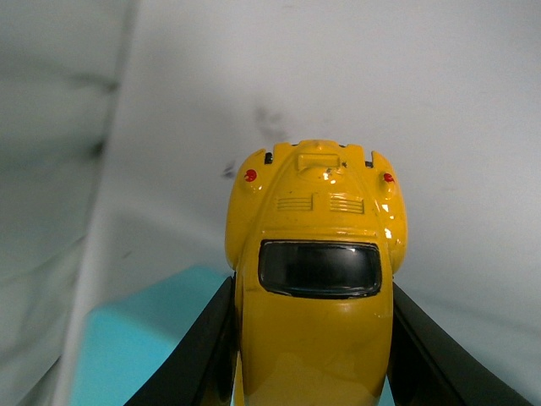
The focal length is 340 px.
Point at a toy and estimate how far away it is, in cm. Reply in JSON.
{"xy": [316, 233], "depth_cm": 7.5}
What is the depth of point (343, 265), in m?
0.074
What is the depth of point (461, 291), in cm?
23.7
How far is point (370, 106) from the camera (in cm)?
23.4
